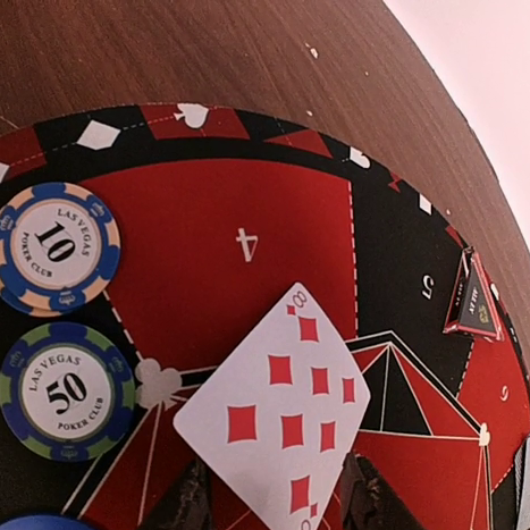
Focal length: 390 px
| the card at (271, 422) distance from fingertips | 0.8 inches |
